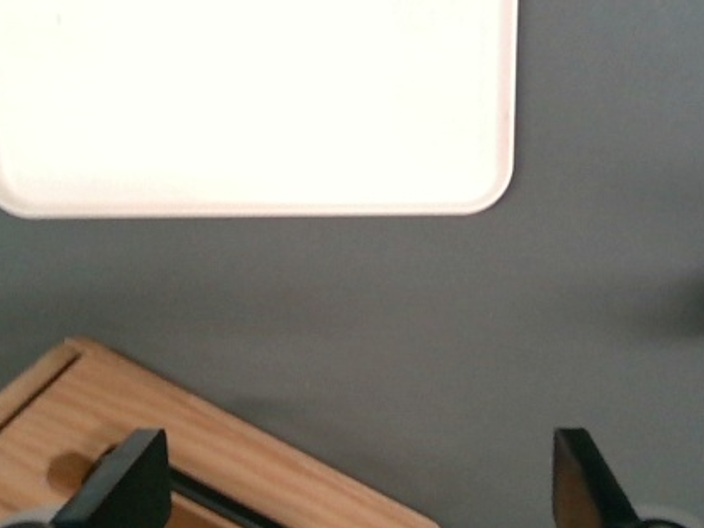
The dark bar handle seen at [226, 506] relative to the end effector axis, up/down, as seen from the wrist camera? down 15.2 cm
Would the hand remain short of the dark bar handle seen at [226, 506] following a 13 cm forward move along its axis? yep
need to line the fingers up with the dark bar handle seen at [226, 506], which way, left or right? left
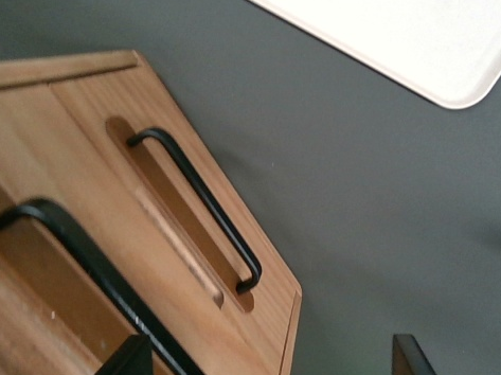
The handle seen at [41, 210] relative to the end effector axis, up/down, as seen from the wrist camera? up 4.4 cm
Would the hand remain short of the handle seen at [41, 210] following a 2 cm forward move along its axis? yep
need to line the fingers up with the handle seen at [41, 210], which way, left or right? left
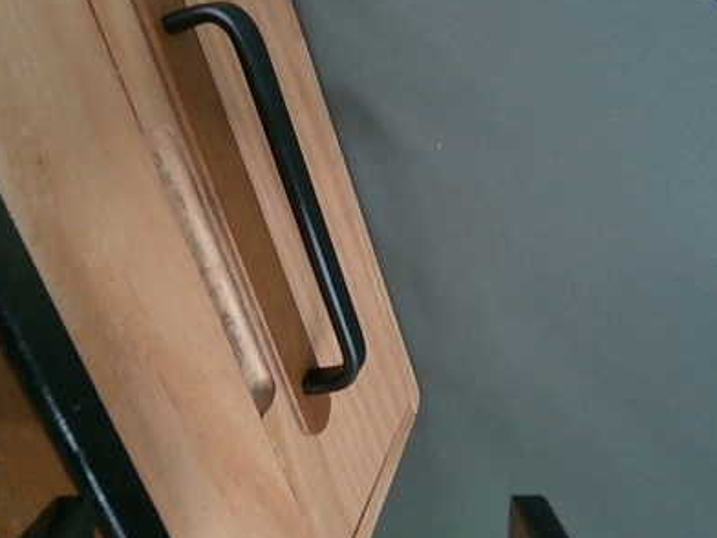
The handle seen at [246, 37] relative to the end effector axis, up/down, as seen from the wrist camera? up 12.3 cm
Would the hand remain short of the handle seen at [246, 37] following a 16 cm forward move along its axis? nope
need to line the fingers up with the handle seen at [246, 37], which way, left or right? left
